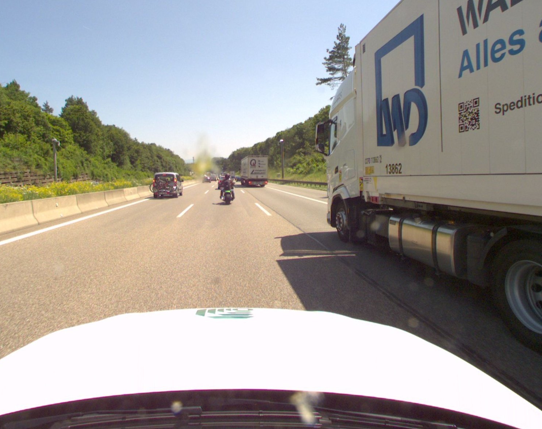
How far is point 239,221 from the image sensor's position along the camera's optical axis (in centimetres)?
1191

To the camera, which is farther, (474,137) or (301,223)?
(301,223)

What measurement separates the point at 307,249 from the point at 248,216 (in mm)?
6328

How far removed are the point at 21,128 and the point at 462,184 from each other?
68.0 meters

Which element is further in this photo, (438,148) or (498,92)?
(438,148)

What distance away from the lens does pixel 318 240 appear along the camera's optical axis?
836cm

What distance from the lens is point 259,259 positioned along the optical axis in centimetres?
661

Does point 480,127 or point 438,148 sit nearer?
point 480,127

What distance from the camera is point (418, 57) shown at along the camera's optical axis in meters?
4.75

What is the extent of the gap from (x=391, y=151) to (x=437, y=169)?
3.76 feet

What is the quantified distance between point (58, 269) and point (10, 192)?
6452 mm

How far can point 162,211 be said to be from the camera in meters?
15.3

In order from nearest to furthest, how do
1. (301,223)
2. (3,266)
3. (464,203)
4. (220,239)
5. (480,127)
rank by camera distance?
(480,127), (464,203), (3,266), (220,239), (301,223)

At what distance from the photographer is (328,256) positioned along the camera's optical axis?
272 inches

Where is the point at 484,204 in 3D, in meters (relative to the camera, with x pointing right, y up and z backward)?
(2.10, 0.12, -3.95)

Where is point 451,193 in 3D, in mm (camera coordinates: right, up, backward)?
(1978, 258, -4334)

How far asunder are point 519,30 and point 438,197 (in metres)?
1.92

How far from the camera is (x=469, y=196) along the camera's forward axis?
13.3 feet

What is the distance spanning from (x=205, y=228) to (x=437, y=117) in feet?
23.4

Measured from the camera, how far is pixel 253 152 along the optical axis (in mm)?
43750

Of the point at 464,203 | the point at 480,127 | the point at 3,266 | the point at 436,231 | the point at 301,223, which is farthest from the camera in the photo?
the point at 301,223

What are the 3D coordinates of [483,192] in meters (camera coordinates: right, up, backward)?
(2.04, 0.24, -3.85)

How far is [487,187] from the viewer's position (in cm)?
379
